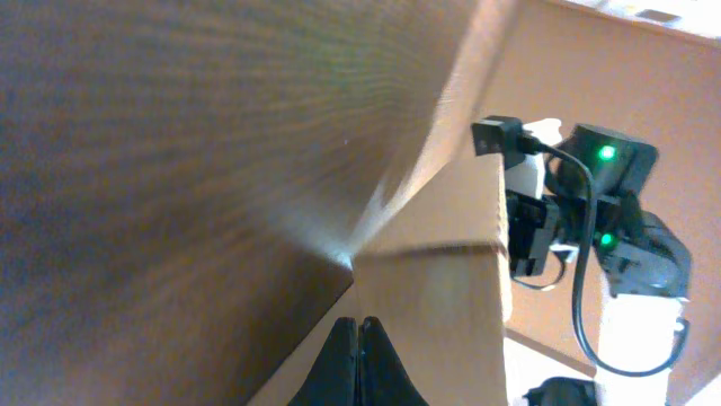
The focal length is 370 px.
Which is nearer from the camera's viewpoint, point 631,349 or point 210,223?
point 210,223

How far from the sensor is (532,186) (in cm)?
31.6

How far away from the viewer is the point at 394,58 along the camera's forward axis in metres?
0.170

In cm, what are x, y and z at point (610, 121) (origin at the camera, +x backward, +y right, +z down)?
(-76.1, 51.8, -17.4)

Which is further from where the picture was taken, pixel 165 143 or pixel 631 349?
pixel 631 349

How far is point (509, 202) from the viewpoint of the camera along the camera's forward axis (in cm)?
31.0

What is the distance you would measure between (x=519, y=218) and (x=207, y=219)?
0.923ft

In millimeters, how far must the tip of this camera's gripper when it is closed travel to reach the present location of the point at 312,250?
88

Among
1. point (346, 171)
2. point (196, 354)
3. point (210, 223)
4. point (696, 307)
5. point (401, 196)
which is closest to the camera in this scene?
point (210, 223)

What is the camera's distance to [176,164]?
74mm

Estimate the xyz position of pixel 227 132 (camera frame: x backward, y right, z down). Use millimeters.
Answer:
(-85, -32, -17)

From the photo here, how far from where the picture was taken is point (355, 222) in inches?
9.23

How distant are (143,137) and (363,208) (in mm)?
178

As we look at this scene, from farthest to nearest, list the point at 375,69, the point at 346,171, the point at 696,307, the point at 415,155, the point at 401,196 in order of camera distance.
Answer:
the point at 696,307, the point at 401,196, the point at 415,155, the point at 346,171, the point at 375,69

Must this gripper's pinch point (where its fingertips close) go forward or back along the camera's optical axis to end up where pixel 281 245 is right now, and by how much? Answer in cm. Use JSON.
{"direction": "forward", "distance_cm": 4.6}

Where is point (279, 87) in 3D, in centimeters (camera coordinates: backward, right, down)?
(-9.7, -2.2, -3.1)

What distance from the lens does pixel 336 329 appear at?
8.3cm

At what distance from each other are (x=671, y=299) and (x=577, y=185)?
136mm

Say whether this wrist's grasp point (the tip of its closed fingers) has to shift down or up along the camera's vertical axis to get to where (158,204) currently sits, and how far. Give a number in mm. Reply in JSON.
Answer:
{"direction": "up", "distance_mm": 34}

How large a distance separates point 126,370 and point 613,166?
37.4 centimetres

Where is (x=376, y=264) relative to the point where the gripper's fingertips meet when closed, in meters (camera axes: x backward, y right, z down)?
(-0.009, 0.005, -0.017)

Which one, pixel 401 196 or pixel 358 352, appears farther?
pixel 401 196

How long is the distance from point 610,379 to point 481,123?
316 millimetres

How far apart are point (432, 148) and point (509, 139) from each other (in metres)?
0.109

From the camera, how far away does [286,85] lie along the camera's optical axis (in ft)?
0.324

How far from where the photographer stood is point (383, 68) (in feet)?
0.530

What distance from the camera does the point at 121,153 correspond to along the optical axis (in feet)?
0.203
